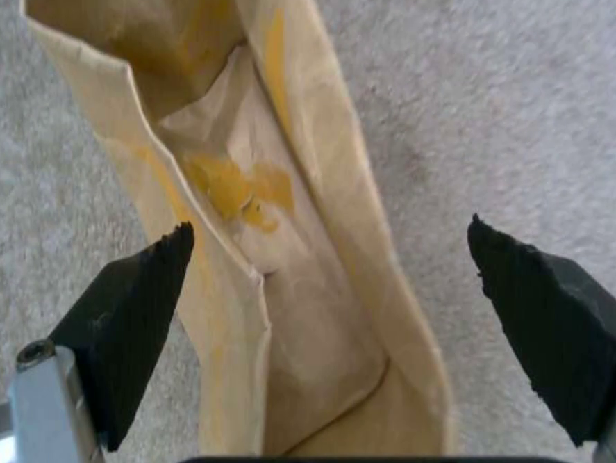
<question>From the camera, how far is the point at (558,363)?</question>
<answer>8.4cm</answer>
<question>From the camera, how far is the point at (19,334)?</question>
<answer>17.6cm</answer>
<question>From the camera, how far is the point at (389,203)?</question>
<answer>15.6cm</answer>
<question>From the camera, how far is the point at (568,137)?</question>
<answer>14.7cm</answer>
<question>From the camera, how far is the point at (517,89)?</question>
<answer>15.1cm</answer>
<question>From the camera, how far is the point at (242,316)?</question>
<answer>12.7cm</answer>
